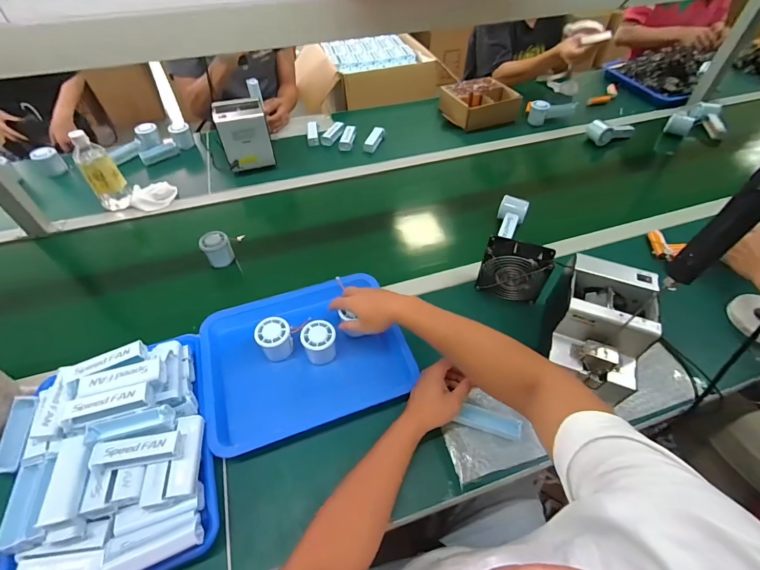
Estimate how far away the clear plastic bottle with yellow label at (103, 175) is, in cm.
87.0
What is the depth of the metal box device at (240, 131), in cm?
100.1
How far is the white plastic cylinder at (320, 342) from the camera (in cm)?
62.8
